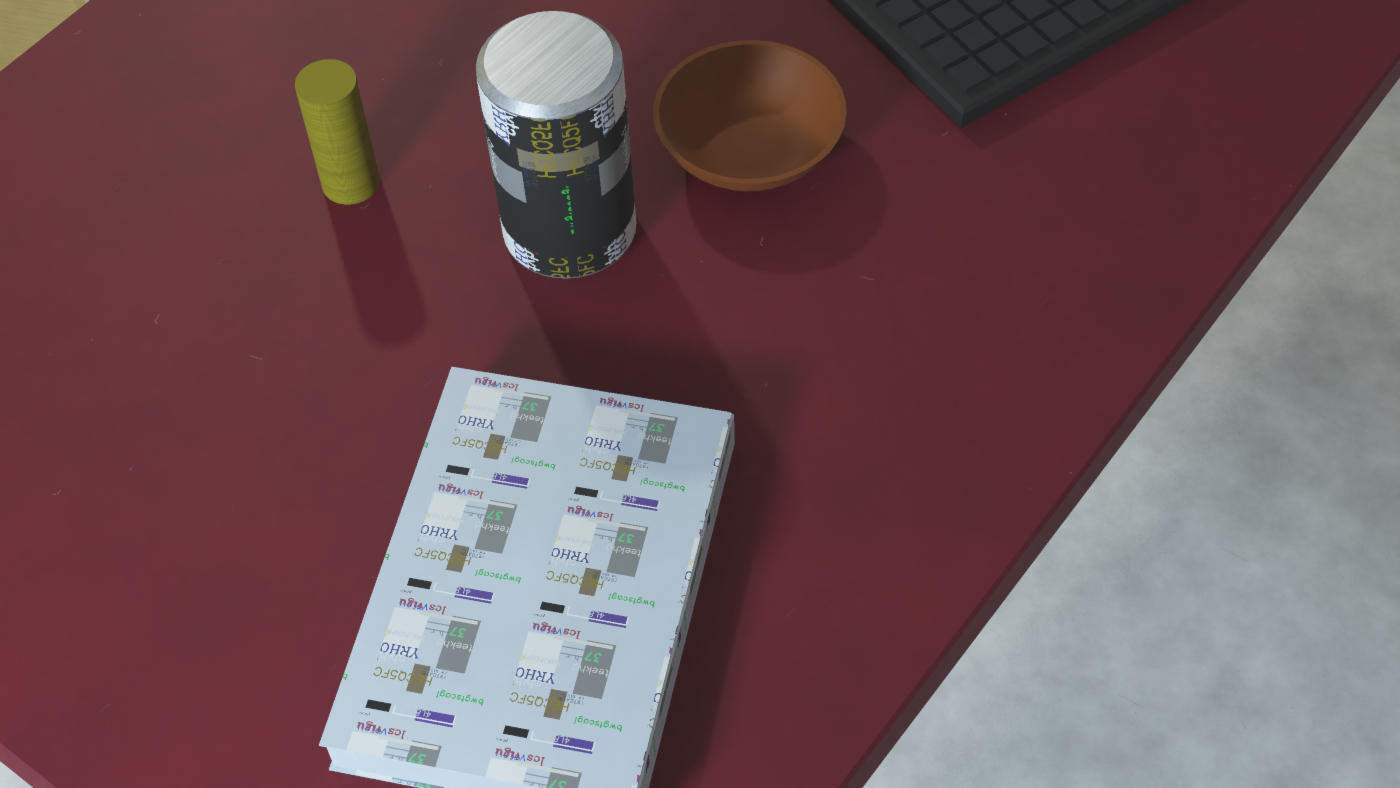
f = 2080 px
Query: How far is the bowl at (749, 114) away from the cylinder at (337, 131)? Roughly is fine.
Result: 21 cm
Query: What's the z-distance of the can at (558, 142) from the camera? Roughly is fine.
Result: 93 cm
Query: distance camera the spot at pixel (1030, 174)
Roughly is fine.
Result: 104 cm
Query: Is the bowl at (749, 114) in excess of 240 cm from the lens?
Result: no
